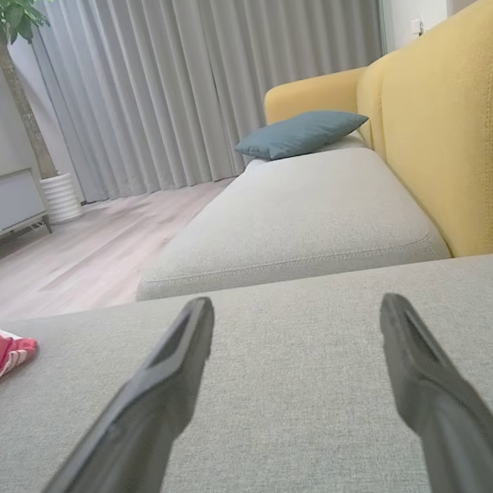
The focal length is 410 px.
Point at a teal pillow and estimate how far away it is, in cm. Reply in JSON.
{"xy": [296, 136], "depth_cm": 171.3}
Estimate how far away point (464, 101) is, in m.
0.563
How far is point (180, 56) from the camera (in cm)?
352.6
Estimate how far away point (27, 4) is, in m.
2.871
